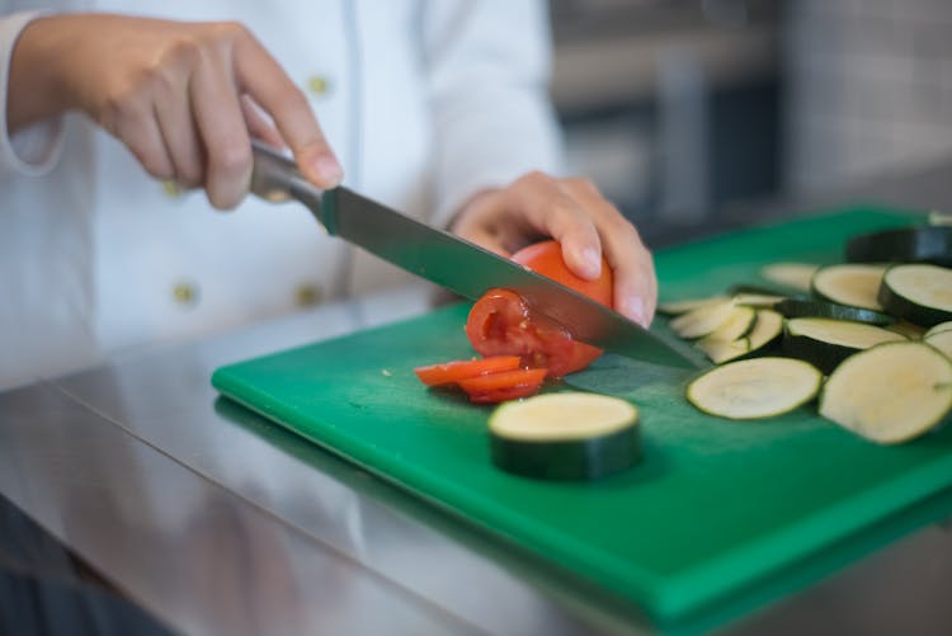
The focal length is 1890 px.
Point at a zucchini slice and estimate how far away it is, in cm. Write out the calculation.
Pixel: (565, 436)
Opposite edges: (490, 438), (639, 434)
Span in the image = √((639 − 490)² + (438 − 434)²) = 149 px
Real span ≈ 6.1 cm
Depth = focal length × real span ÷ span in the image = 1890 × 6.1 ÷ 149 = 77.4 cm
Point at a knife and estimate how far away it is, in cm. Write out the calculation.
Pixel: (456, 259)
Opposite edges: (254, 172), (696, 366)
Span in the image = √((696 − 254)² + (366 − 172)²) = 483 px
Real span ≈ 23.6 cm
Depth = focal length × real span ÷ span in the image = 1890 × 23.6 ÷ 483 = 92.3 cm
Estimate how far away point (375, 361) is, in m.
0.930
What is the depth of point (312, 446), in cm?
85.8
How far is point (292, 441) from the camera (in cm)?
86.5
